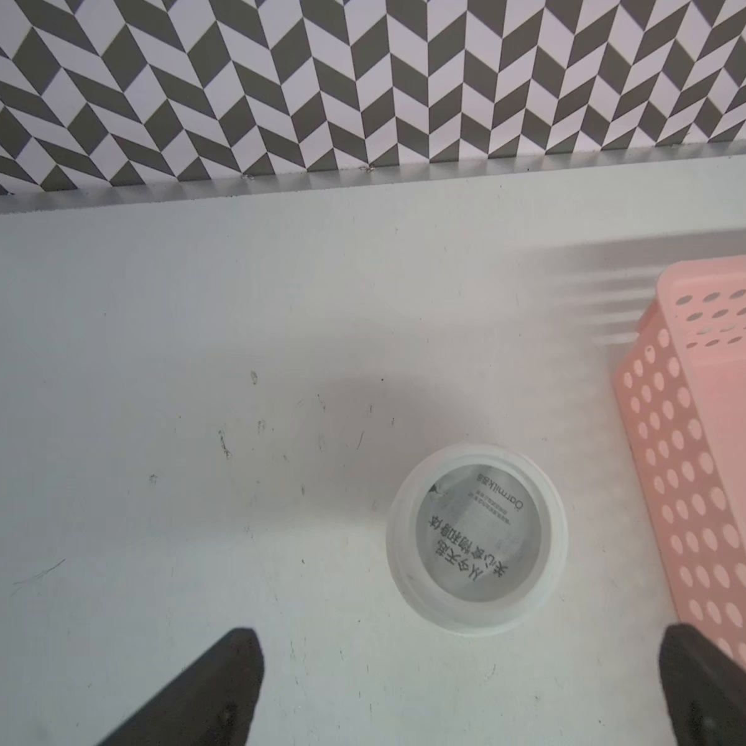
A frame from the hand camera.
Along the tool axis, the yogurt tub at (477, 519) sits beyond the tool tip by 0.07 metres.
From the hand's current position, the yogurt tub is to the right.
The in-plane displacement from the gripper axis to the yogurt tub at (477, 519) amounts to 0.02 metres right and 0.03 metres down.
